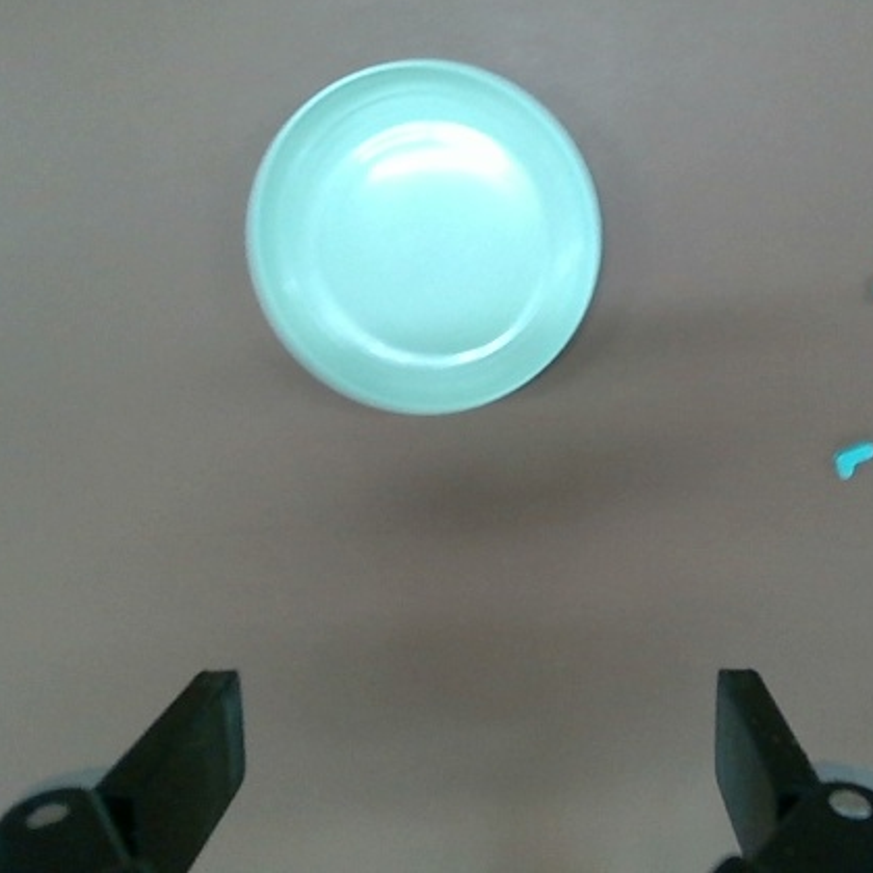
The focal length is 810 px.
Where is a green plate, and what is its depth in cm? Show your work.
Position in the image: (427, 213)
Edges: (248, 236), (599, 236)
Apparent size = 599 - 248 = 351 px
Actual size ≈ 19.8 cm
Depth = focal length * actual size / apparent size = 810 * 19.8 / 351 = 45.7 cm
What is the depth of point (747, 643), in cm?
54.5
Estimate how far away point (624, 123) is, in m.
0.466
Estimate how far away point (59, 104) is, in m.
0.459
